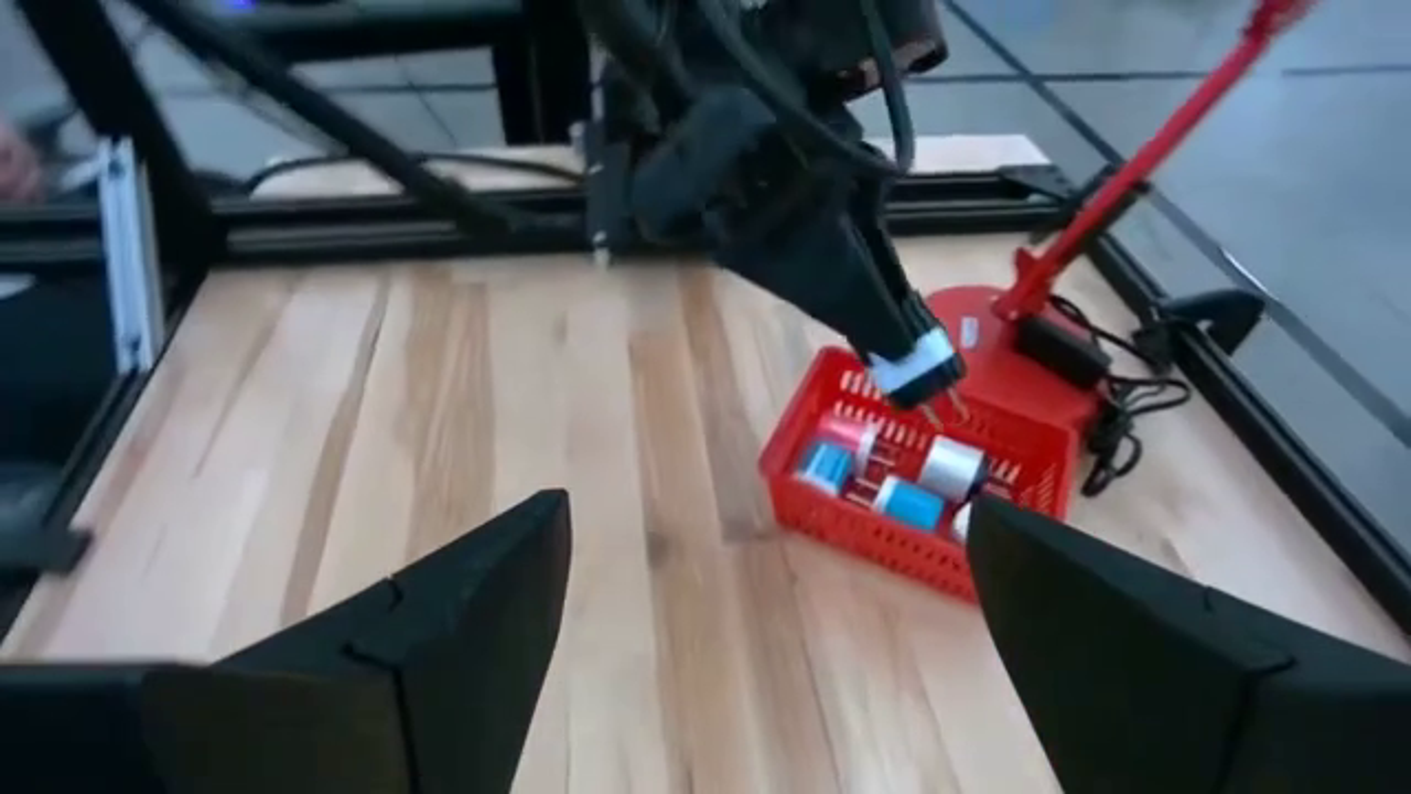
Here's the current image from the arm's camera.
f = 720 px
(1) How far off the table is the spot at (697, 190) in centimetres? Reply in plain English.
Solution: Its height is 23.4 cm.
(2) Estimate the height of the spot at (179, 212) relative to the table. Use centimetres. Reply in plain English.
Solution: It's 5.0 cm up.
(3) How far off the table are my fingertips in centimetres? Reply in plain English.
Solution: The drop is 26.1 cm.
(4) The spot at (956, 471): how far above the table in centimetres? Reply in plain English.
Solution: It's 3.1 cm up.
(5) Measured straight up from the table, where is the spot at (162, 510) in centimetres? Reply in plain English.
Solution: Its height is 0.0 cm.
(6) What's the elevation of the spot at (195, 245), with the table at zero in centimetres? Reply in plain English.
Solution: It's 2.2 cm up.
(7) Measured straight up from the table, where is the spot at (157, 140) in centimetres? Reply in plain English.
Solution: Its height is 10.2 cm.
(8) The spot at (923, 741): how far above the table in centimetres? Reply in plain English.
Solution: Its height is 0.0 cm.
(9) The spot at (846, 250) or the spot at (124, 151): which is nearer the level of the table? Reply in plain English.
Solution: It's the spot at (124, 151).
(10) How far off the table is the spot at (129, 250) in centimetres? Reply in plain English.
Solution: Its height is 5.3 cm.
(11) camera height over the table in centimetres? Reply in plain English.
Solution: It's 35.4 cm up.
